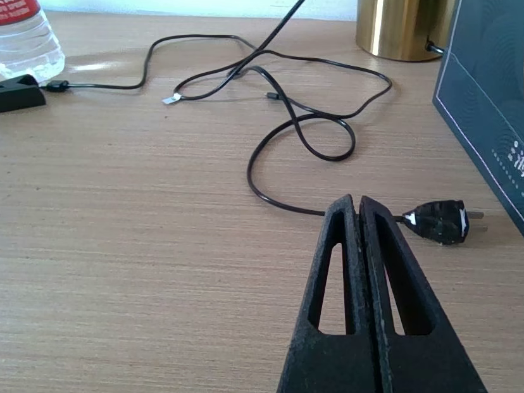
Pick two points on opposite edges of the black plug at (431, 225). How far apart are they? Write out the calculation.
True size: about 2.8 cm
Endpoints: (430, 202), (433, 241)
Size in pixels = sqrt((433 - 430)^2 + (241 - 202)^2) = 39 px
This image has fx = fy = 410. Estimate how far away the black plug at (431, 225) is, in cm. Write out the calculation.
Distance from the camera = focal length * true size / size in pixels = 410 * 2.8 / 39 = 29.4 cm
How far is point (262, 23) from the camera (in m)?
0.555
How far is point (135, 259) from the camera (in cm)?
28.5
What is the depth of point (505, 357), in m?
0.245
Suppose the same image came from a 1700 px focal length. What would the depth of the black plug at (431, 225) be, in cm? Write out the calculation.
Distance from the camera = focal length * true size / size in pixels = 1700 * 2.8 / 39 = 122.1 cm
